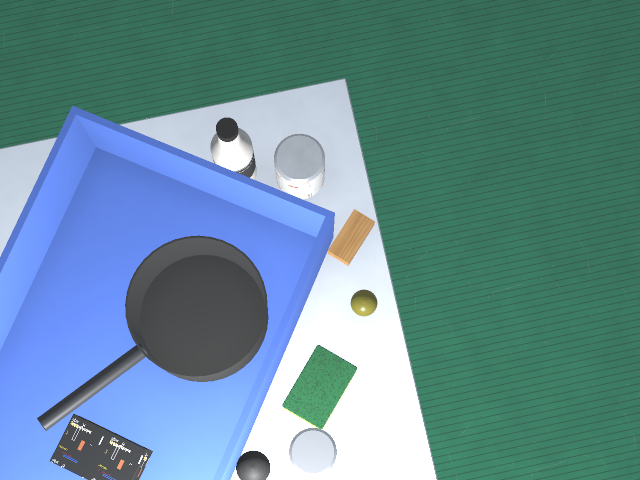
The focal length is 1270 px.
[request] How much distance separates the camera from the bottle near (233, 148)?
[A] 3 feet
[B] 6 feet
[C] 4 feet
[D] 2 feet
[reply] [B]
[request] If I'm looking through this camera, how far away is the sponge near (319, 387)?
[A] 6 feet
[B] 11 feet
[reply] [A]
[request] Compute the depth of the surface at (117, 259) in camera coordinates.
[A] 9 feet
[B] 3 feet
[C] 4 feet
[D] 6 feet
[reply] [D]
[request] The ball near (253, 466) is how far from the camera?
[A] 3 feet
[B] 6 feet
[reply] [B]
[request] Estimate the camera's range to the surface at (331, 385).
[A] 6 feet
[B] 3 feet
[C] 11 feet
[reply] [A]
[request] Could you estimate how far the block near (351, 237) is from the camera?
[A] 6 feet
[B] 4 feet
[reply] [A]
